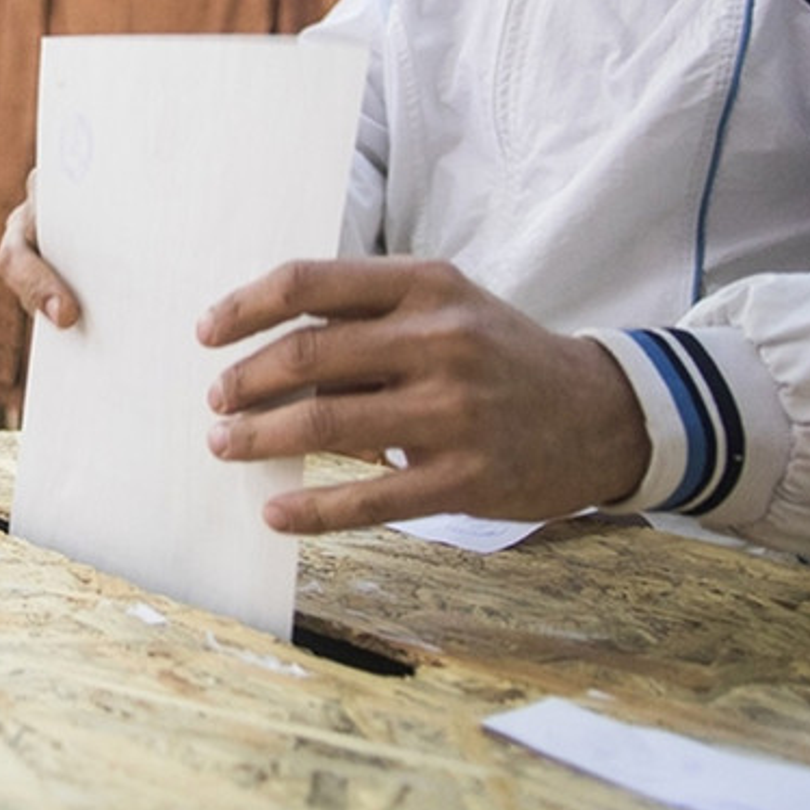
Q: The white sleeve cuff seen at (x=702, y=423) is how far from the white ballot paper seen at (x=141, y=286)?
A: About 258 mm, straight-line.
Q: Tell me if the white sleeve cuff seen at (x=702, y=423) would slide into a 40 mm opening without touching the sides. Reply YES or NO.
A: NO
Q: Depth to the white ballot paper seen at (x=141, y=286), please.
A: About 984 mm.
